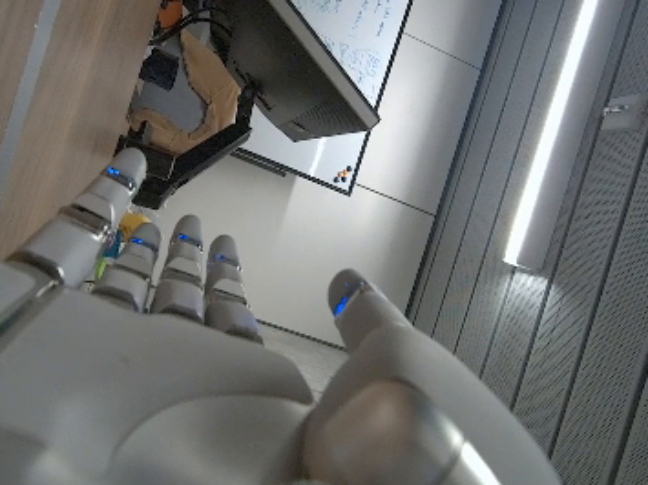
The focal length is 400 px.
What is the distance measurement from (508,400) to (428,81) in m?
1.684

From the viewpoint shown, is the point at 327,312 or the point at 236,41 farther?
the point at 327,312

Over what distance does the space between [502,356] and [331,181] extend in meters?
1.078

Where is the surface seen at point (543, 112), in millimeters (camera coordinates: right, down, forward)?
(1038, -594, 2138)

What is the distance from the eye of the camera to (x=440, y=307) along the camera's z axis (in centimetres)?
239.8

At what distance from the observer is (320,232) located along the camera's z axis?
2462 mm

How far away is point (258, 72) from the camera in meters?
0.820

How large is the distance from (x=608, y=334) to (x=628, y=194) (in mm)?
483

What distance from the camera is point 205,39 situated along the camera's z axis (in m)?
1.889

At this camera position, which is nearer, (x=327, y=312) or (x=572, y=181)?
(x=572, y=181)

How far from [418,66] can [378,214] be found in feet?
2.852

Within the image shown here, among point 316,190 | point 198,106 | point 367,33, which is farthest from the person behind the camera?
point 316,190

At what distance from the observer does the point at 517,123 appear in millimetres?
2266

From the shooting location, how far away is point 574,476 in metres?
1.562

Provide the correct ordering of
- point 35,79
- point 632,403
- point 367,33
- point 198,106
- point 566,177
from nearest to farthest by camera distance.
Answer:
point 35,79, point 632,403, point 198,106, point 566,177, point 367,33

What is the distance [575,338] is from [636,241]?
375 millimetres

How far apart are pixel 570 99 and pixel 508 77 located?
2.080ft

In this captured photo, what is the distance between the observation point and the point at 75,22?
0.761 feet

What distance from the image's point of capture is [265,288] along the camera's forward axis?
7.859 ft

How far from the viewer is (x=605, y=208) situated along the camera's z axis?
5.682 feet

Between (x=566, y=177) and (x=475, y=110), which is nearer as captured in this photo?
(x=566, y=177)

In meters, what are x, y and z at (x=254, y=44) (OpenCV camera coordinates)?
(-0.133, -0.344, 0.731)

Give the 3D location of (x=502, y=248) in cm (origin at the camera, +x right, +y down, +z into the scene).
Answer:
(83.9, 2.2, 212.9)
